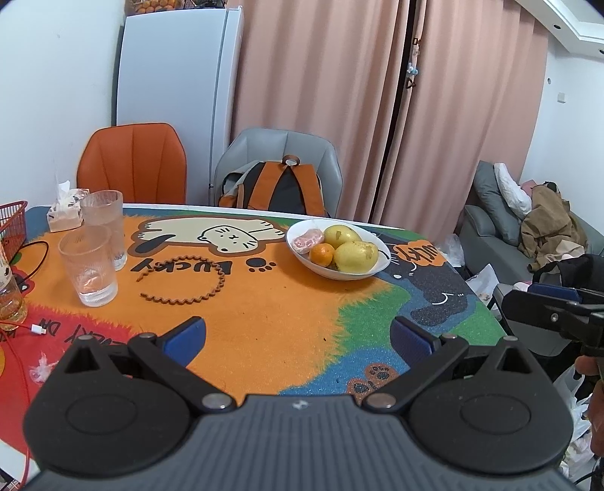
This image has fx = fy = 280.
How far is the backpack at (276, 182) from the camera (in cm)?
99.5
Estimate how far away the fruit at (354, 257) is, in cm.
47.3
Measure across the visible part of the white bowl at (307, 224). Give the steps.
Physical size ≈ 20.0 cm
Edge pixels: (286, 239), (390, 261)
Apparent size = sqrt((390 - 286)^2 + (261 - 239)^2) = 106 px
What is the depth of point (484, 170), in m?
1.873
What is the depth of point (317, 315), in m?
0.411
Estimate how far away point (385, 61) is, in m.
1.354
